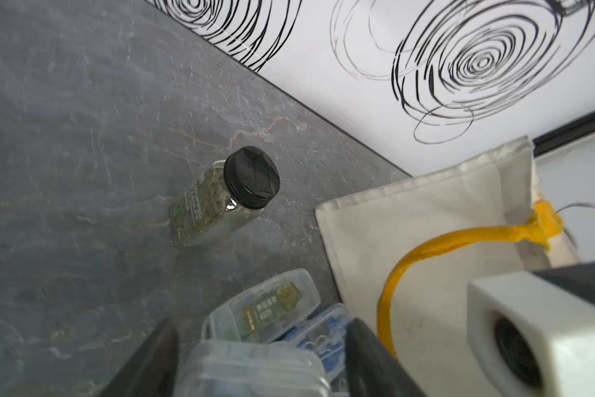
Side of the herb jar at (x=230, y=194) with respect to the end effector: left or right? The herb jar at (x=230, y=194)? left.
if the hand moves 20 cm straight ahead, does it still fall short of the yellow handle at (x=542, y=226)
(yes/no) no
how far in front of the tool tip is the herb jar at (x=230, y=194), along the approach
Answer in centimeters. 10.6 cm.
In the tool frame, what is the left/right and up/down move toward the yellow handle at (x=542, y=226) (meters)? Shift 0.228 m to the right and 0.061 m down.
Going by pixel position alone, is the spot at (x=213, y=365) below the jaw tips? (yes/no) Yes.
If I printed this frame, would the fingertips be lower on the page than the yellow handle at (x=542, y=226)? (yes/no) Yes.
